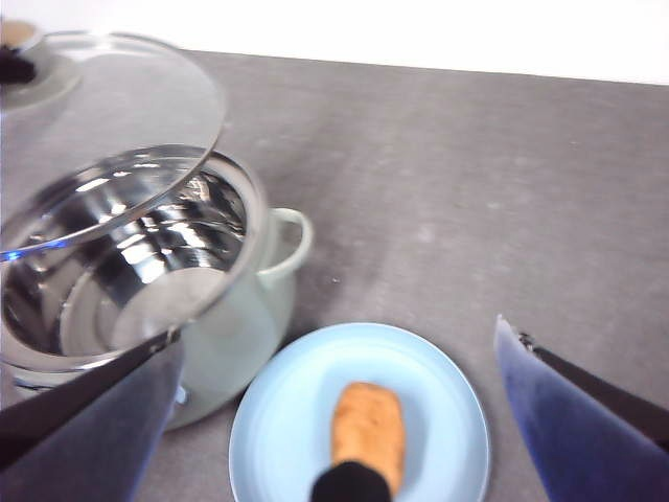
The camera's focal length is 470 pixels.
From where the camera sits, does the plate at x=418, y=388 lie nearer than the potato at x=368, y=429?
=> no
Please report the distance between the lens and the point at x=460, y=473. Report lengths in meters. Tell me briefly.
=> In camera coordinates, the point at x=460, y=473 has a depth of 0.359 meters.
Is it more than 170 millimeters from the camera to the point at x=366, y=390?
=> yes
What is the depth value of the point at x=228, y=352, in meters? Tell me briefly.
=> The range from the camera to the point at x=228, y=352 is 0.366 meters.
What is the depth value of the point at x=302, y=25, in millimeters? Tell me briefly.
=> The point at x=302, y=25 appears at a camera distance of 766 millimeters.
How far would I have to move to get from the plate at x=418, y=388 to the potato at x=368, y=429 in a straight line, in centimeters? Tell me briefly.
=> The Euclidean distance from the plate at x=418, y=388 to the potato at x=368, y=429 measures 8.4 centimeters.
